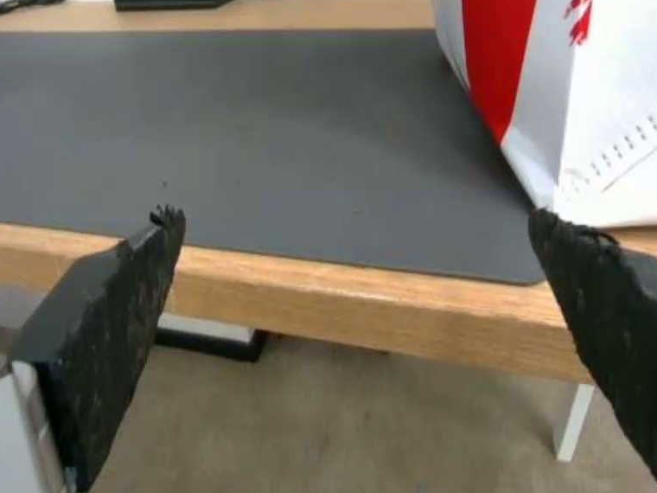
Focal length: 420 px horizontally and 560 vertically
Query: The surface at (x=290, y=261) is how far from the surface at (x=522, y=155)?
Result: 138 millimeters
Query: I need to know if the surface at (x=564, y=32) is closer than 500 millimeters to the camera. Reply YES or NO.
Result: YES
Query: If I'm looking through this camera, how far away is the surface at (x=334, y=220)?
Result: 252 millimeters
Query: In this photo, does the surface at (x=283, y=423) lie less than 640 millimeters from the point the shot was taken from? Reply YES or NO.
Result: NO
